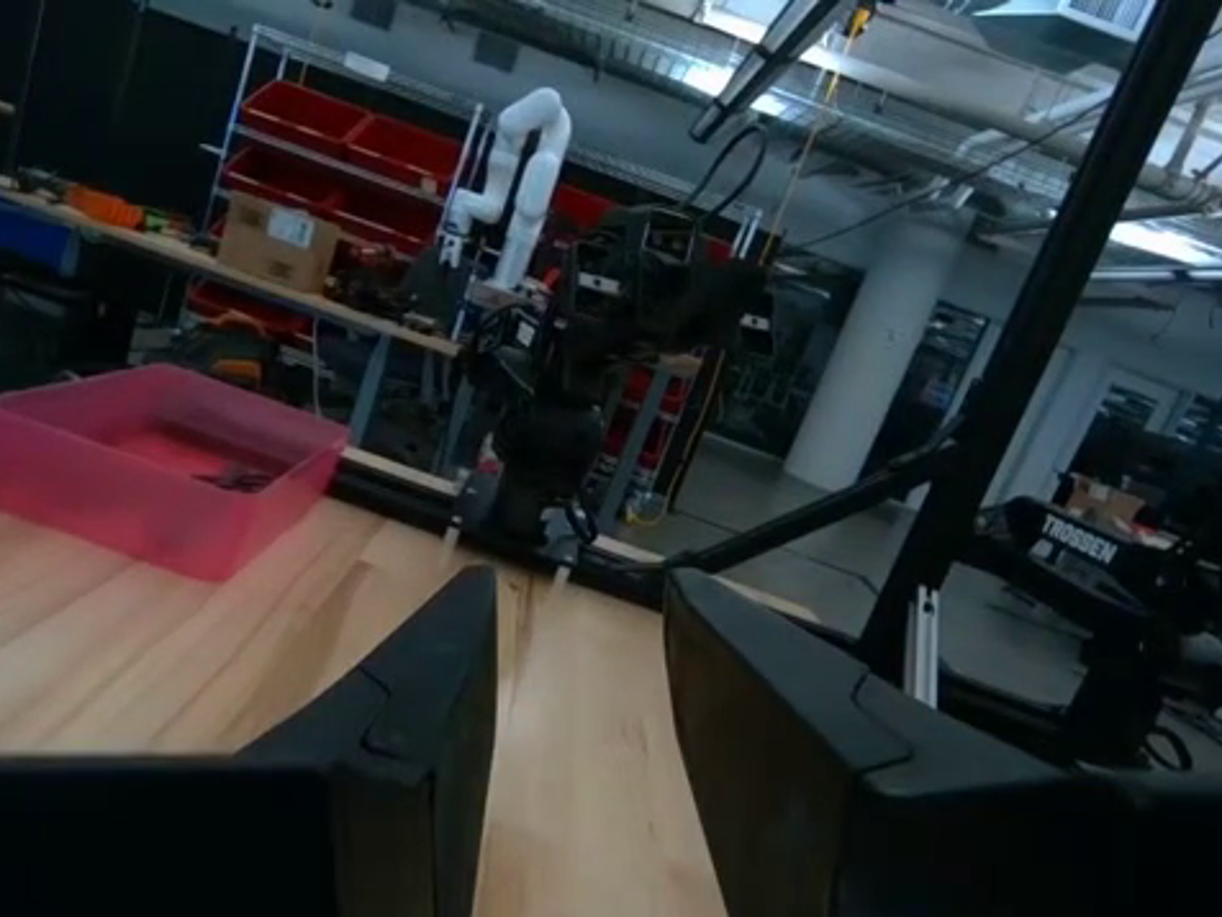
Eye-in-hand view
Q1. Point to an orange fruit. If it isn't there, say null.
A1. null

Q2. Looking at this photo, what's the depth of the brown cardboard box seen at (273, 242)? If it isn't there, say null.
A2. 8.8 feet

